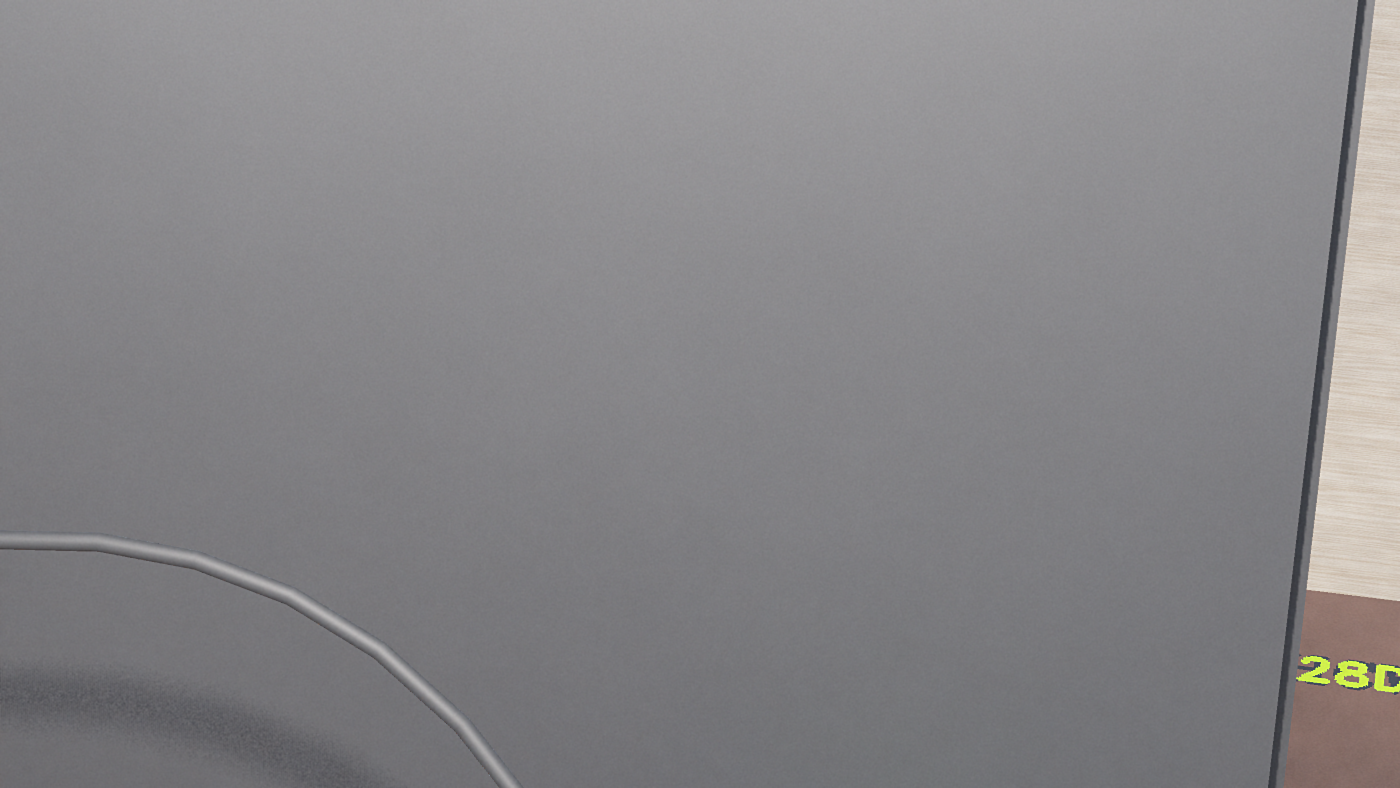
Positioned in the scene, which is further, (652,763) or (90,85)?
(652,763)

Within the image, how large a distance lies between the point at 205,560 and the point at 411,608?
0.317ft

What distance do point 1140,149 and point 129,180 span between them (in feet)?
0.712

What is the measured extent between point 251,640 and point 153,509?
0.129ft

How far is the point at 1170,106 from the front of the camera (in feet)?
2.852

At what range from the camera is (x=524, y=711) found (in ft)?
3.181

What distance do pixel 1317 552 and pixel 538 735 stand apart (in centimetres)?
193.7

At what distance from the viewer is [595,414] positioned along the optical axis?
0.927 meters

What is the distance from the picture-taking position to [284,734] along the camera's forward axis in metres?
0.983

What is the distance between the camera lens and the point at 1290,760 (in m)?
1.216

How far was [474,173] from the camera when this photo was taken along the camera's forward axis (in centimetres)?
90.1

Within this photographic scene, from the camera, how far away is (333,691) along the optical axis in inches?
38.37

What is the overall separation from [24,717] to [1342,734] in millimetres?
418

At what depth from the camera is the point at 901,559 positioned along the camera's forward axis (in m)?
0.934

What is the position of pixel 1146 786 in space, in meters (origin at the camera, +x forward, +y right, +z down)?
(0.955, 0.101, 0.088)

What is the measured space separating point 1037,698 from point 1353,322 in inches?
87.45

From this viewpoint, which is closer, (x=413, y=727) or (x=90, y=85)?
(x=90, y=85)

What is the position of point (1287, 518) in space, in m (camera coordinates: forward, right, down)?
(0.915, 0.127, 0.027)

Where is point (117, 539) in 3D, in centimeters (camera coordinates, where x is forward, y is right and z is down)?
(87.5, -12.0, 3.0)

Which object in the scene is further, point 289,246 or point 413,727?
point 413,727

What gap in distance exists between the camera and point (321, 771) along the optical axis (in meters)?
0.987
